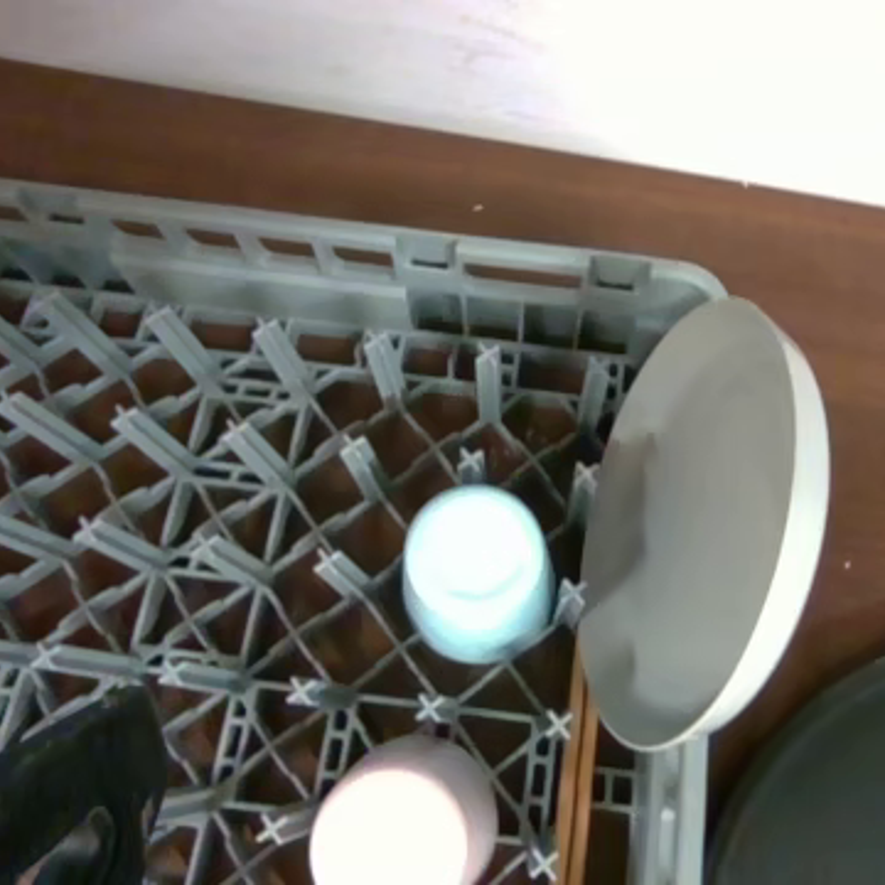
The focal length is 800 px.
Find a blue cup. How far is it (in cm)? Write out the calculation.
Position in the image: (480, 571)
Edges: (404, 575), (554, 575)
Size in the image = 554 − 404 = 150 px
Real size ≈ 6.3 cm
Depth = focal length × real size / size in the image = 800 × 6.3 / 150 = 33.6 cm
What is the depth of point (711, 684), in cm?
27.4
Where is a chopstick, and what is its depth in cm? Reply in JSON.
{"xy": [578, 763], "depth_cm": 38.3}
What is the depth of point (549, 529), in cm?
43.5
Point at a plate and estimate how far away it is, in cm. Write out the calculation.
Position in the image: (706, 554)
Edges: (650, 751), (760, 310)
Size in the image = √((760 − 650)² + (751 − 310)²) = 455 px
Real size ≈ 17.2 cm
Depth = focal length × real size / size in the image = 800 × 17.2 / 455 = 30.2 cm
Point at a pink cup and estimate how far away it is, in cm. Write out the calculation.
Position in the image: (406, 812)
Edges: (318, 810), (495, 810)
Size in the image = 495 − 318 = 177 px
Real size ≈ 7.1 cm
Depth = focal length × real size / size in the image = 800 × 7.1 / 177 = 32.1 cm
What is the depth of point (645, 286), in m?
0.402
